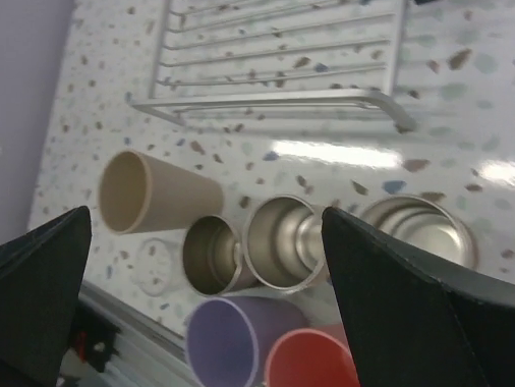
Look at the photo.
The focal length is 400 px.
**Question:** Of the taller beige cup at (148, 192) or the small cup at (232, 335), which would a right-moving sweep hit last?
**Answer:** the small cup

**Question:** Moving a pointer rightward across the image, is the small cup at (232, 335) reached after the taller beige cup at (148, 192)?
**Answer:** yes

